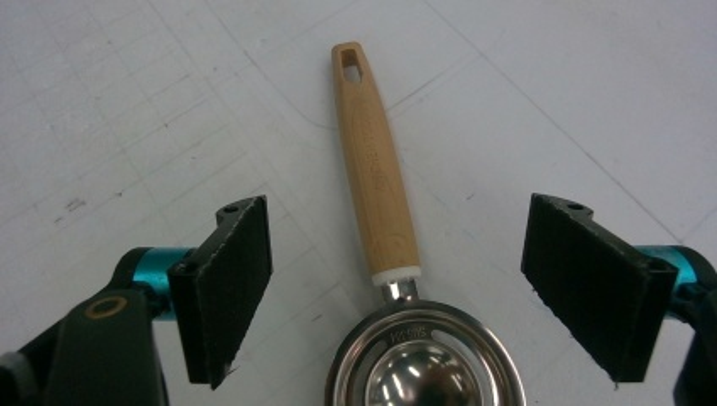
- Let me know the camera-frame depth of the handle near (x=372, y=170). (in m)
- 0.16 m
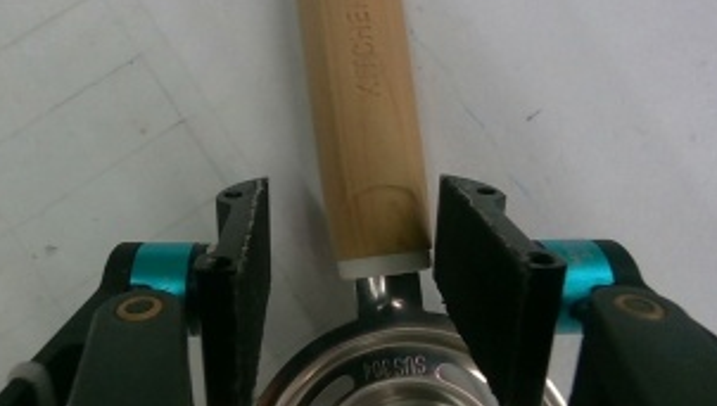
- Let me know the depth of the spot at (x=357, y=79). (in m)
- 0.11 m
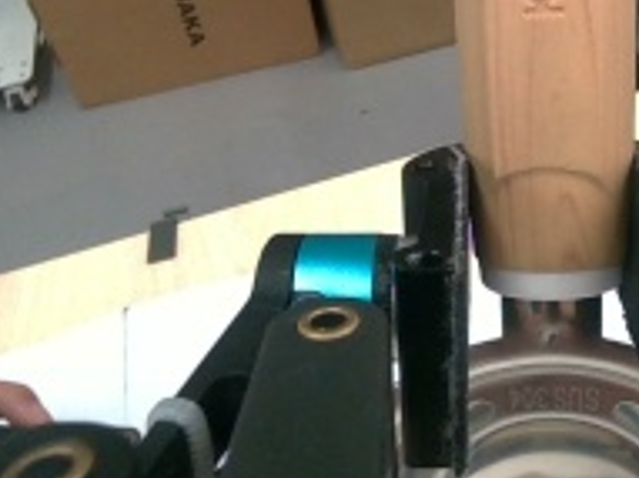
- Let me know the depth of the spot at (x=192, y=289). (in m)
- 0.53 m
